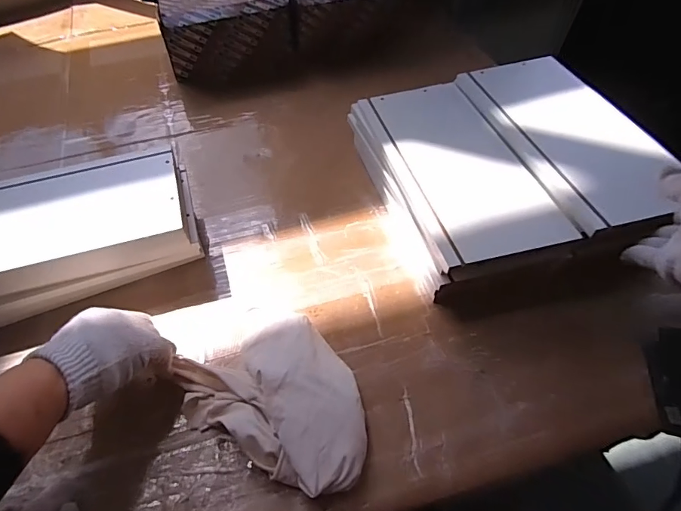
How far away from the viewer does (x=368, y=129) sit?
1.972 ft

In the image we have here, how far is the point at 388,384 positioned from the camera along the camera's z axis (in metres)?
0.466

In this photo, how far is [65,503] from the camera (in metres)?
0.358

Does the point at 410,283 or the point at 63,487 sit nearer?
the point at 63,487

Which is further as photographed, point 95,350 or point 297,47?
point 297,47

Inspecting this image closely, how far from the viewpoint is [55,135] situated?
26.20 inches

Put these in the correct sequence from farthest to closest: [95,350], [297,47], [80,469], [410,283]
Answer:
1. [297,47]
2. [410,283]
3. [80,469]
4. [95,350]

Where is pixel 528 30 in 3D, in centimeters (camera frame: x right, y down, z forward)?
(49.0, -60.0, 119.2)

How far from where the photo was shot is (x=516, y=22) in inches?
45.85

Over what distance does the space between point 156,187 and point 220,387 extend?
23.3 cm

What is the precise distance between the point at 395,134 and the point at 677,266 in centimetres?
32.9

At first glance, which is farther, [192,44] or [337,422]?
[192,44]

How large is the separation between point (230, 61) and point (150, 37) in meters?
0.263

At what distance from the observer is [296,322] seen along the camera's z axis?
47.1cm

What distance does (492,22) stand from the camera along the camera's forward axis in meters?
1.133

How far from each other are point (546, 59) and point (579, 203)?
288 millimetres

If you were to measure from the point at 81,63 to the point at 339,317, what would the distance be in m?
0.794

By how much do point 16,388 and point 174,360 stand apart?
6.32 inches

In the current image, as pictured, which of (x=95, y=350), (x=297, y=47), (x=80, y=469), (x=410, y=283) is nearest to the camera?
(x=95, y=350)

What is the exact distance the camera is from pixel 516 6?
1.133 m

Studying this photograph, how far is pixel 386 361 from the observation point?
480 mm

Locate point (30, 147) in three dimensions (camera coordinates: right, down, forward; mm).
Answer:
(-521, -181, 652)

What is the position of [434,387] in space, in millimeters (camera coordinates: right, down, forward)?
(93, 135, 467)
